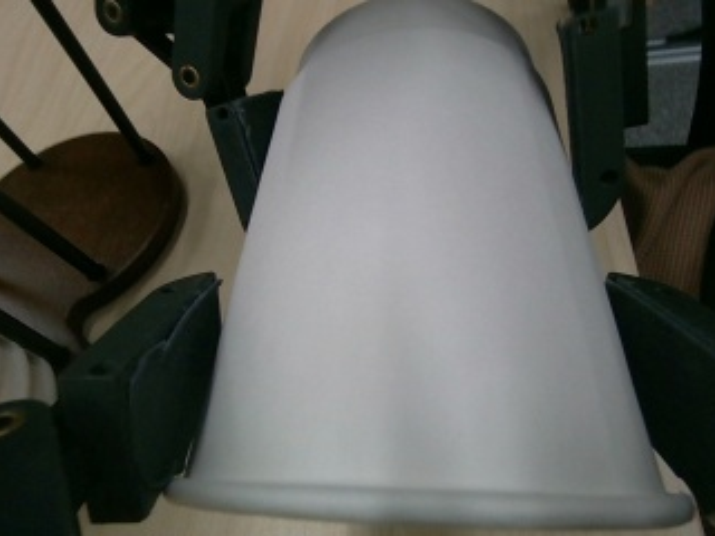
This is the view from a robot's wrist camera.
**Question:** Report the point-to-point distance between the cup at 414,278 and point 608,403.
(A) 2.9 cm
(B) 5.4 cm
**Answer:** (A) 2.9 cm

**Question:** I need to know: is the cup at 414,278 nearer the camera than point 141,59 is?
(A) Yes
(B) No
**Answer:** (A) Yes

**Question:** Give me the depth of point 39,206.
(A) 14.4 cm
(B) 23.3 cm
(C) 37.6 cm
**Answer:** (B) 23.3 cm

**Question:** Estimate depth: point 479,329.
(A) 6.0 cm
(B) 4.2 cm
**Answer:** (A) 6.0 cm

**Question:** dist point 141,59 to point 479,329?
(A) 65.2 cm
(B) 32.5 cm
**Answer:** (B) 32.5 cm

**Question:** Given point 325,85 and point 206,438, return the one farther from the camera.
(A) point 206,438
(B) point 325,85
**Answer:** (B) point 325,85

**Question:** In the actual world, point 39,206 is how far from point 325,85?
(A) 11.8 cm
(B) 20.5 cm
(C) 6.8 cm
(D) 3.9 cm
**Answer:** (B) 20.5 cm

